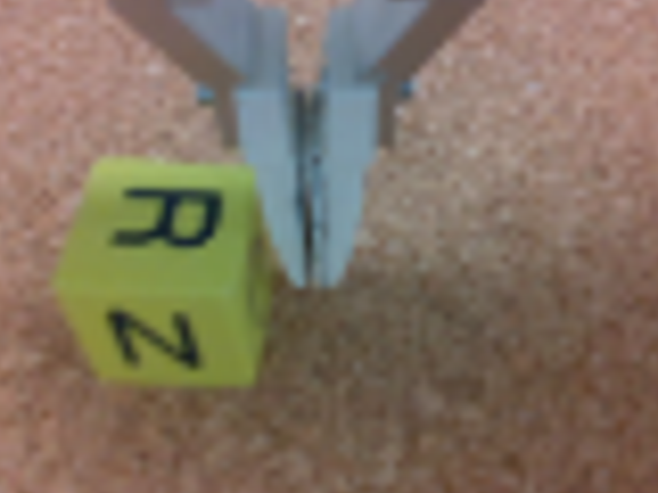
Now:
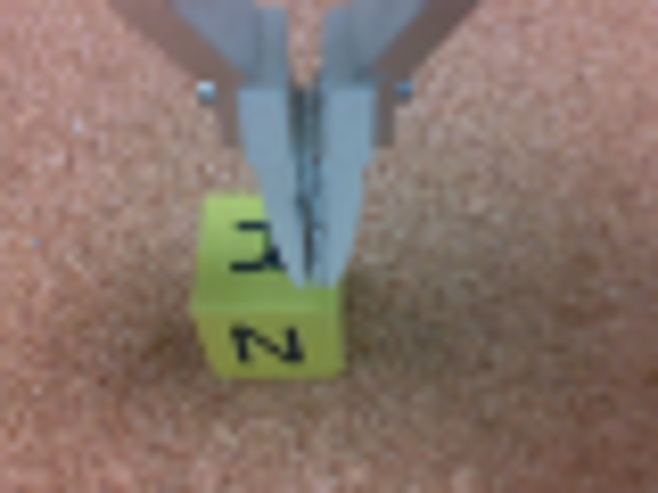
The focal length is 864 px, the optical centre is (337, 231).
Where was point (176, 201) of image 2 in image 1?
out of view
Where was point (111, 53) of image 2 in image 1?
out of view
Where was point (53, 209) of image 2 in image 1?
out of view
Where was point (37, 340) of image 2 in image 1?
out of view
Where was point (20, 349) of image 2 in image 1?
out of view
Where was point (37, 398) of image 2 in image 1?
out of view
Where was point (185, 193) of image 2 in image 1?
out of view
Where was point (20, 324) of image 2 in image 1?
out of view
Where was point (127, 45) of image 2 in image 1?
out of view
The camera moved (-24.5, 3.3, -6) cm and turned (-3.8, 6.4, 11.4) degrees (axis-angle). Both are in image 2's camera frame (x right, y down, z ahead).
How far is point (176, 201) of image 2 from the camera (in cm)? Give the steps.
In image 1: out of view, so can't triangulate
Depth ~ 26.5 cm
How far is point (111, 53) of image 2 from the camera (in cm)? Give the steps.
In image 1: out of view, so can't triangulate
Depth ~ 30.4 cm
